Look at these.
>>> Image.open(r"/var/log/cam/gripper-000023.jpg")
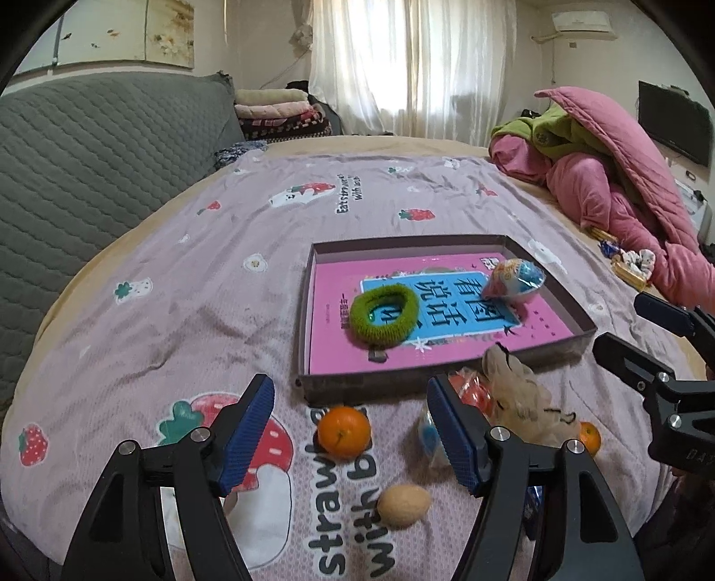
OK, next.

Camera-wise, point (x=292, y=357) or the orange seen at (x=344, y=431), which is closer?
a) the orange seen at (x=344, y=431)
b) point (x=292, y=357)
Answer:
a
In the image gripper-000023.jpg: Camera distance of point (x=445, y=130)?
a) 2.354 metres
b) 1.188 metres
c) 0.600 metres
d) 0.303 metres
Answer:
a
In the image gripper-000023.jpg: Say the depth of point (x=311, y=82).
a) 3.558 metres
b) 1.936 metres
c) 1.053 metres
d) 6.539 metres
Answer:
b
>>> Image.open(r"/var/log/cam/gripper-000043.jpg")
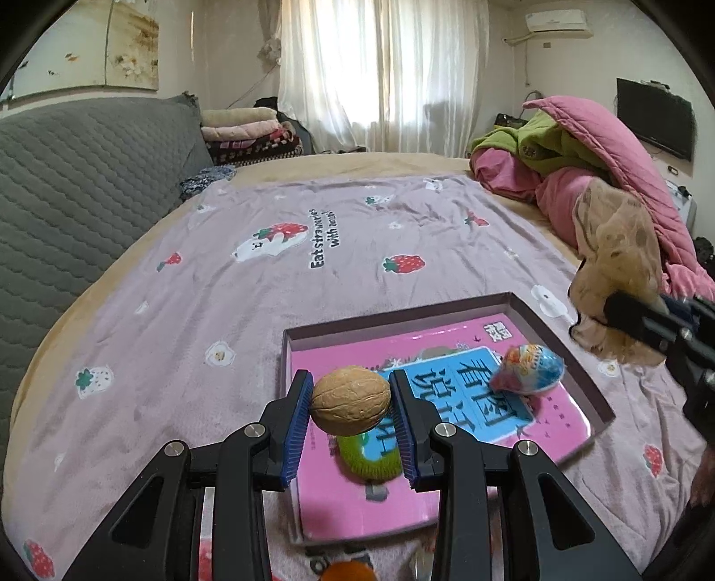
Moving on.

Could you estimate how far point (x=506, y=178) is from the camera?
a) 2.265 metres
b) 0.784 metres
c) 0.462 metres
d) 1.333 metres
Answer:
b
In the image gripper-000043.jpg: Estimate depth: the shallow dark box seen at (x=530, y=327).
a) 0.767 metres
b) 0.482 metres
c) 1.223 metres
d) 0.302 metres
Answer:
d
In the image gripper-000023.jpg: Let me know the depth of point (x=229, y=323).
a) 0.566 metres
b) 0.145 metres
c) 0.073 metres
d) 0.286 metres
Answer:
d
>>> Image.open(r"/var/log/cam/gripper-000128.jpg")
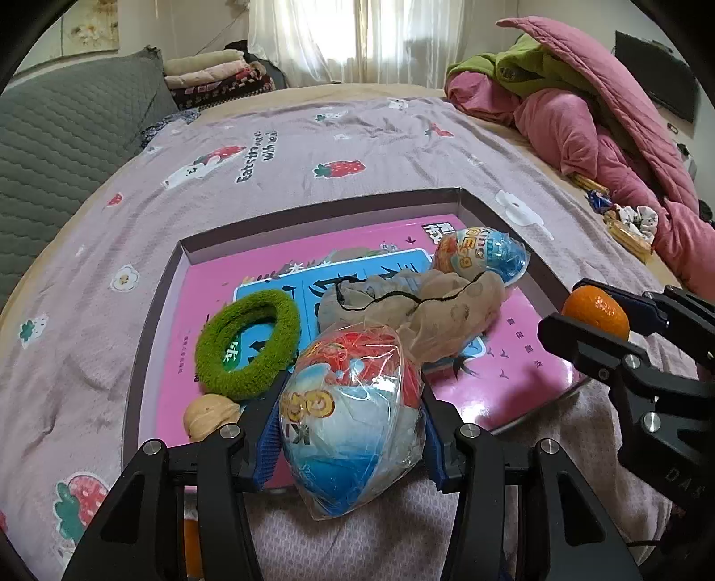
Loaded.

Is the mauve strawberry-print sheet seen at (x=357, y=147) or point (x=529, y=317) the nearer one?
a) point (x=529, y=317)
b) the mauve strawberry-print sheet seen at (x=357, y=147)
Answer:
a
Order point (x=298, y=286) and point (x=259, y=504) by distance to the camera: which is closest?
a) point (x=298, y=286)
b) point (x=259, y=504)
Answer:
b
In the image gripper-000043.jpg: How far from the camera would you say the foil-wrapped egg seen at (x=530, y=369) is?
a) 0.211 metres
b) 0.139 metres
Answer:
a
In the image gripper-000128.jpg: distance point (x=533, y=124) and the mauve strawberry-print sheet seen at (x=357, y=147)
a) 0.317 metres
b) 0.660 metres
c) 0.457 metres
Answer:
c
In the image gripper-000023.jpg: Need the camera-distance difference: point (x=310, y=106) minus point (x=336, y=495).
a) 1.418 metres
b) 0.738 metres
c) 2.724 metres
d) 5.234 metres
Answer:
a
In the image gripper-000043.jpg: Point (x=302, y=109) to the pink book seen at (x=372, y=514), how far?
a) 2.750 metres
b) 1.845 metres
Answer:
a
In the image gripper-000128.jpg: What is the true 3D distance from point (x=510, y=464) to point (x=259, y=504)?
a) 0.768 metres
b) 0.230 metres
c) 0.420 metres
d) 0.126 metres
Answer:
d
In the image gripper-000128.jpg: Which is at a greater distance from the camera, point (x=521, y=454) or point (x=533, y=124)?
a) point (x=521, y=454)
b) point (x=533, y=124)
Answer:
b
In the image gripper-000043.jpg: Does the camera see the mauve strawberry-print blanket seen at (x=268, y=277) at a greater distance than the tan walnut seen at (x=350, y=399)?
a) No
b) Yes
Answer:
b
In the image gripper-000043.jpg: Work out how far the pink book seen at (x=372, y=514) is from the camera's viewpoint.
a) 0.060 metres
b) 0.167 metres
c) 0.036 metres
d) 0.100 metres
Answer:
b
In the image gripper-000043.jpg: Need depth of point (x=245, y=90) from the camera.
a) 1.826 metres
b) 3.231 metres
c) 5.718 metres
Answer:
a
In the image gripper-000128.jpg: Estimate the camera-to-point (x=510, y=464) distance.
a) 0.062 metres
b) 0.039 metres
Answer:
a
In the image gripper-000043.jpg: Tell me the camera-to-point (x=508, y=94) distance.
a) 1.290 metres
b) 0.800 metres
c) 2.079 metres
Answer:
c
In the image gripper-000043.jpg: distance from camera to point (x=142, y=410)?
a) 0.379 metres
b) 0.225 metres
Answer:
b
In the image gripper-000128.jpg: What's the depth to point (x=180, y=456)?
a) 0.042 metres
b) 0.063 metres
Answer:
b
